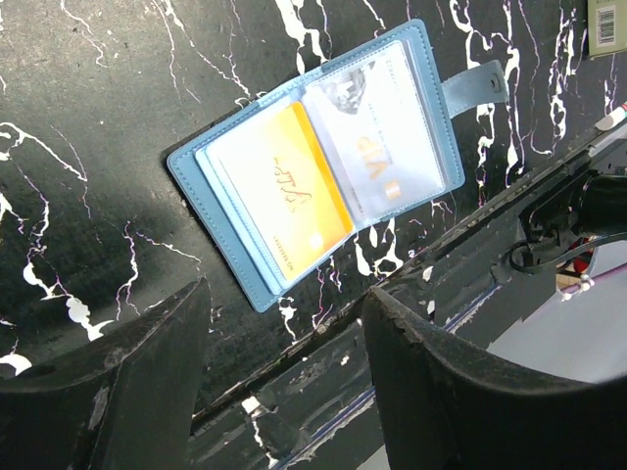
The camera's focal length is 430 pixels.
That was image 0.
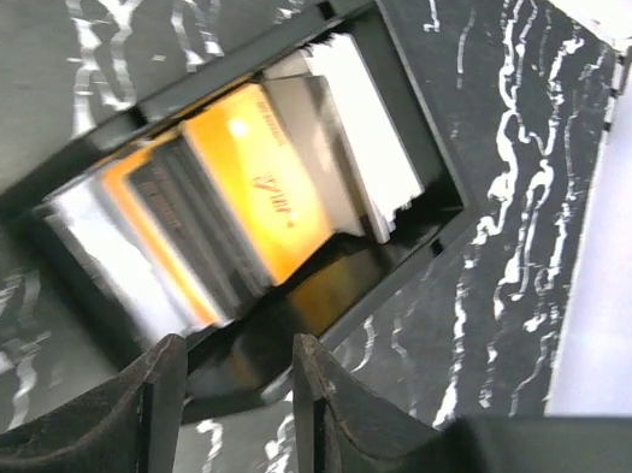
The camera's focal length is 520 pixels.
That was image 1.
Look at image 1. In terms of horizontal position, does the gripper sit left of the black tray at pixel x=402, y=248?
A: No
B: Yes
B: Yes
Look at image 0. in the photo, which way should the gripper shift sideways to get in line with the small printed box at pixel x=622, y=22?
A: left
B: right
B: right
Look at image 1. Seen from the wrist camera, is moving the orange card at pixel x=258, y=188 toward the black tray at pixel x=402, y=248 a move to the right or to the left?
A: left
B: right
B: right
